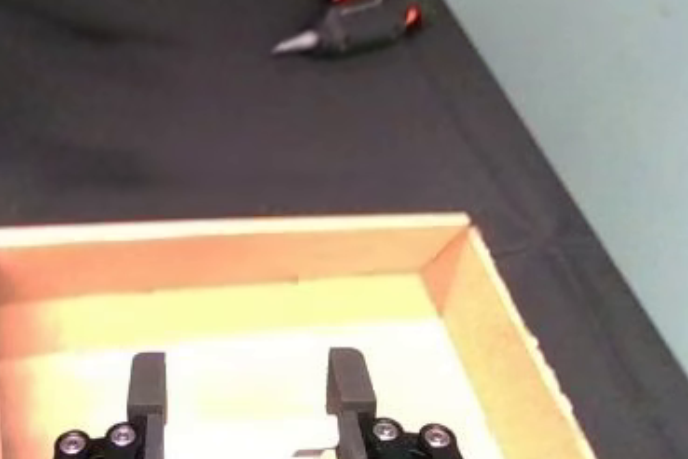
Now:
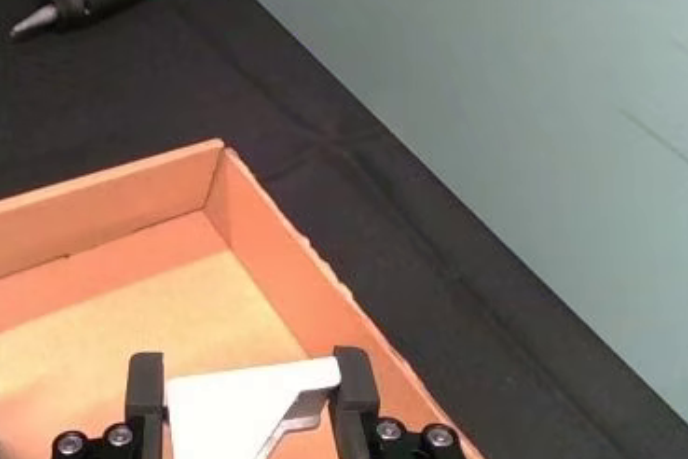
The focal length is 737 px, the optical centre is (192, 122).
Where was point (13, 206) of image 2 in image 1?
[281, 227]
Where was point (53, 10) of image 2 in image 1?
[314, 37]
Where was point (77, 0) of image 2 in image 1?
[339, 34]
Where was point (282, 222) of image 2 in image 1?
[510, 315]
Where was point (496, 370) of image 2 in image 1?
out of view
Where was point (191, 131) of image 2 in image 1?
[417, 191]
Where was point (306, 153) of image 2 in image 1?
[520, 245]
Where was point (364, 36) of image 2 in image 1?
[553, 123]
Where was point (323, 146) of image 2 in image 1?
[537, 242]
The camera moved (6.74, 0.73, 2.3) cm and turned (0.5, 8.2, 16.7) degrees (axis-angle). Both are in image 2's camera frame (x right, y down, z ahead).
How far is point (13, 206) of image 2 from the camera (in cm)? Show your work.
Match in image 1: (281, 227)
Lens distortion: small
With the camera's turn undone = (281, 227) rotated by (-0.5, -8.2, -16.7) degrees = (204, 218)
Shift in x = 204 − 13 = 191 px
Pixels from centre = 204 − 192 = 12 px
Depth = (focal length × move right − pixels from centre × move ahead) / shift = (737 × 6.74 − 12 × 2.3) / 191 = (4967.38 − 27.6) / 191 = 4939.78 / 191 = 25.9 cm
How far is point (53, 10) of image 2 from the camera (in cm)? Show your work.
Match in image 1: (314, 37)
Lens distortion: small
With the camera's turn undone = (314, 37) rotated by (-0.5, -8.2, -16.7) degrees = (181, 28)
Shift in x = 181 − 53 = 128 px
Pixels from centre = 181 − 192 = -11 px
Depth = (focal length × move right − pixels from centre × move ahead) / shift = (737 × 6.74 − (-11) × 2.3) / 128 = (4967.38 − (-25.3)) / 128 = 4992.68 / 128 = 39.0 cm
